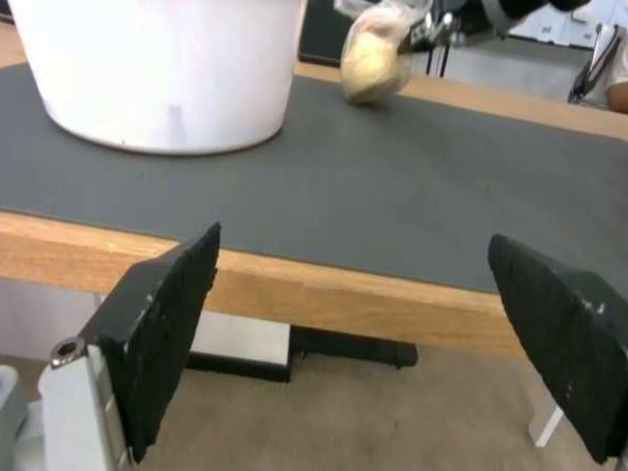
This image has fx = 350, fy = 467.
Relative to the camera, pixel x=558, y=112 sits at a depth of 65.8 centimeters.
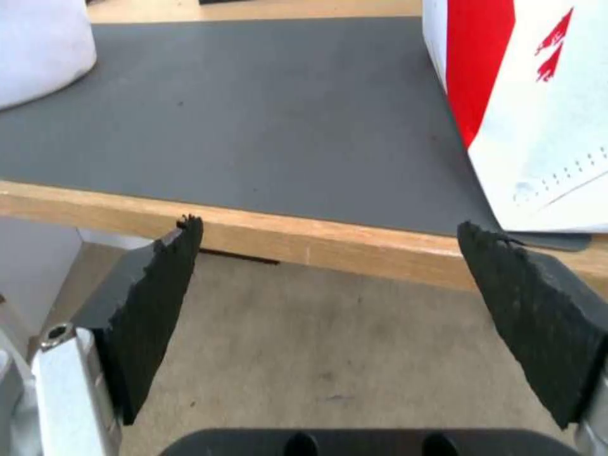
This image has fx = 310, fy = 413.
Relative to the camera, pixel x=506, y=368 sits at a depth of 95.0 centimeters.
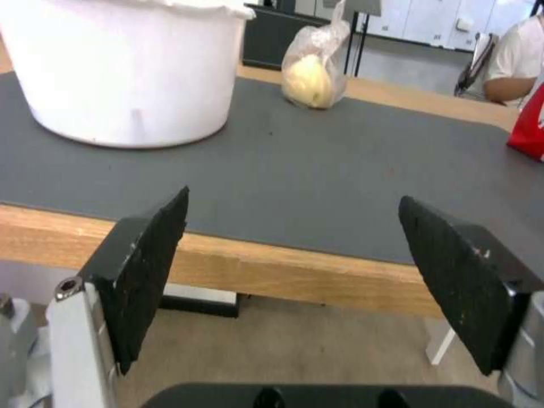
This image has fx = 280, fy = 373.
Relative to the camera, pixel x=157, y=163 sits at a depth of 24.9 centimeters.
